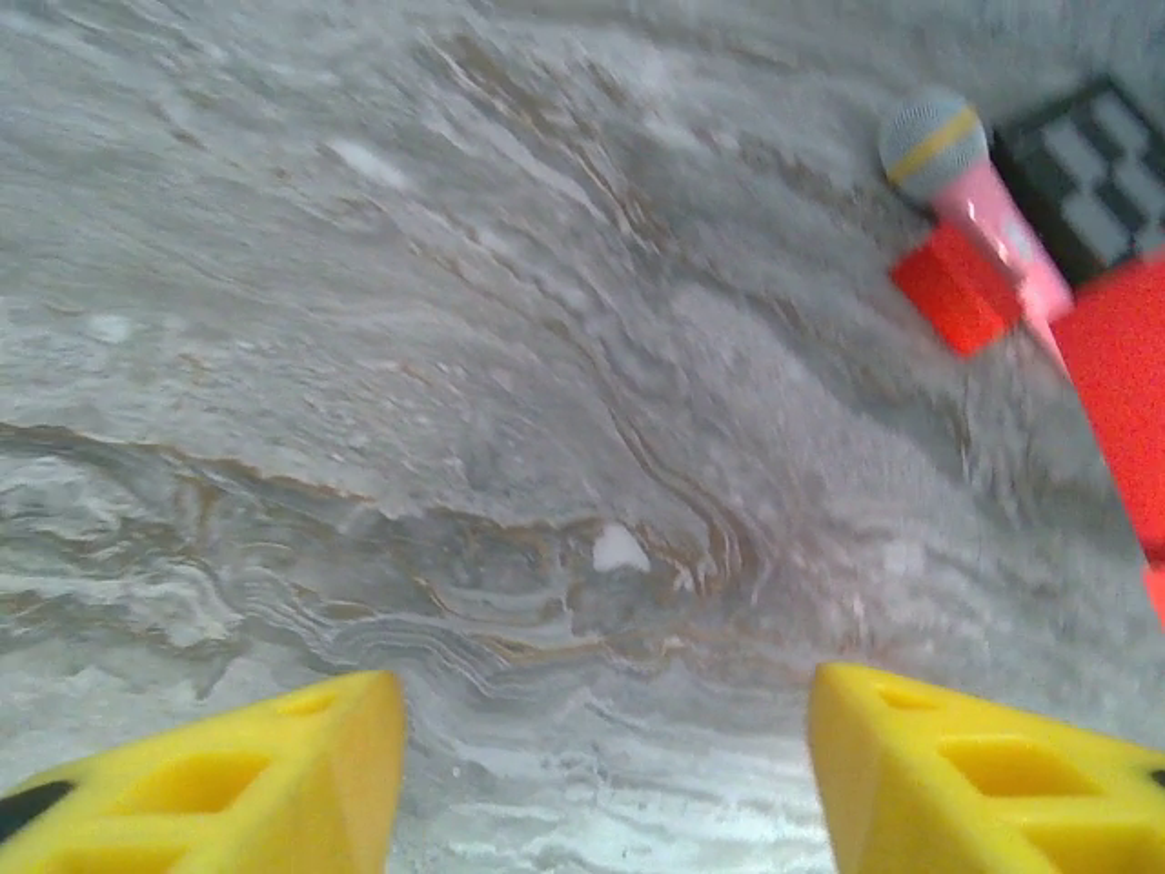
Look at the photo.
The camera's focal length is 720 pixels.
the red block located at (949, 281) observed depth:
36 centimetres
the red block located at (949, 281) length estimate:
6 centimetres
